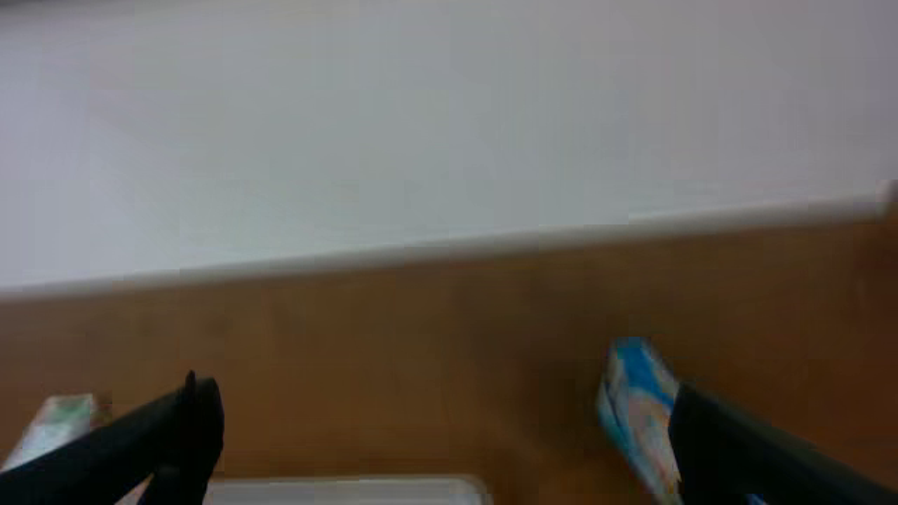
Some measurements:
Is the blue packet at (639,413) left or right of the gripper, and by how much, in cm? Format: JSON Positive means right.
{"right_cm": 15.6}

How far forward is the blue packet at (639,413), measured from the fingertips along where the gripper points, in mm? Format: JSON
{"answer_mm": 209}

